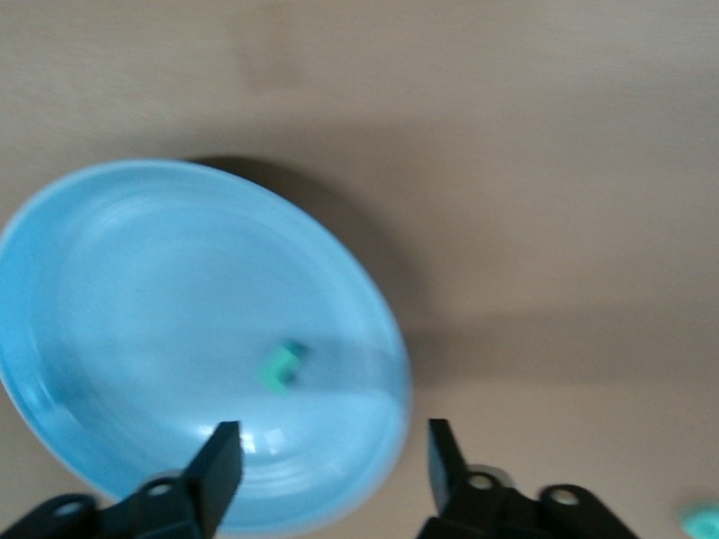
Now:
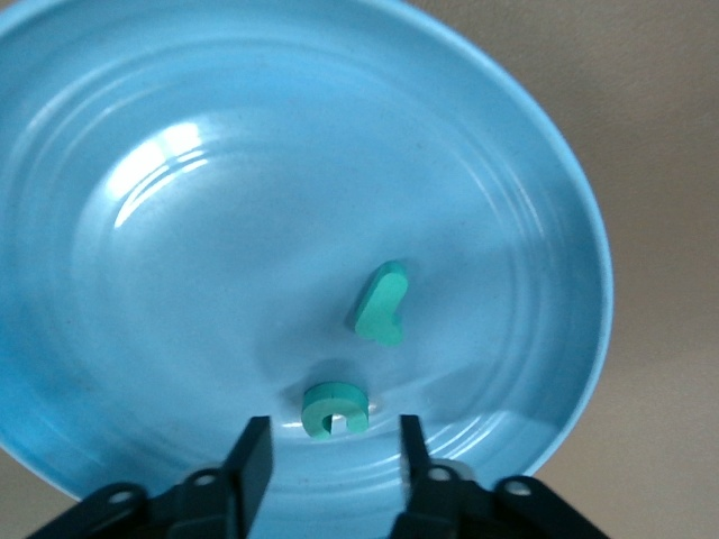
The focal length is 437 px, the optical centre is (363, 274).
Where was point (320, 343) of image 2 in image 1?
[231, 375]
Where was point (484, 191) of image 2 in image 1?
[351, 322]
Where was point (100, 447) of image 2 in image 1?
[60, 393]
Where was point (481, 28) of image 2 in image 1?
[375, 235]
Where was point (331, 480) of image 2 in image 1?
hidden
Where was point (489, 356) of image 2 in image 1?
[334, 421]
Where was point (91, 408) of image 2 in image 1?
[66, 365]
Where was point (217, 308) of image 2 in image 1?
[174, 330]
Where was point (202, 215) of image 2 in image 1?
[186, 275]
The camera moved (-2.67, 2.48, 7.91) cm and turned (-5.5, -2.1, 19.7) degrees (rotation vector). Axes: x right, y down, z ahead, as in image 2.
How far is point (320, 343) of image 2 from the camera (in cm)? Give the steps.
Same point in image 1: (231, 375)
Lens distortion: small
Without the rotation = (231, 375) rotated by (5.5, 2.1, -19.7) degrees = (284, 366)
Disparity in x = 284 - 320 = -36 px
Pixels from centre = 284 - 363 = -79 px
Depth = (focal length · move right - pixels from centre · move ahead) / disparity = (437 · (-2.67) - (-79) · 7.91) / (-36) = (-1166.79 - (-624.89)) / (-36) = -541.9 / (-36) = 15.1 cm
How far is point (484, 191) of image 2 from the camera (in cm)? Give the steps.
Same point in image 1: (351, 322)
Lens distortion: small
Without the rotation = (351, 322) rotated by (5.5, 2.1, -19.7) degrees = (376, 279)
Disparity in x = 376 - 484 = -108 px
Pixels from centre = 376 - 363 = 13 px
Depth = (focal length · move right - pixels from centre · move ahead) / disparity = (437 · (-2.67) - 13 · 7.91) / (-108) = (-1166.79 - 102.83) / (-108) = -1269.62 / (-108) = 11.8 cm
